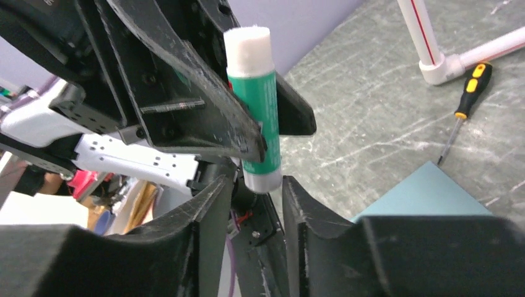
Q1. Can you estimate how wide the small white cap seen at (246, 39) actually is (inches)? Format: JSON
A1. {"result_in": 0.7}

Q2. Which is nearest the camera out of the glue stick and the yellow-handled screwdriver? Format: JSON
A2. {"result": "glue stick"}

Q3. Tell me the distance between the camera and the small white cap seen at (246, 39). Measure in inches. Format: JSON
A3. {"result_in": 3.8}

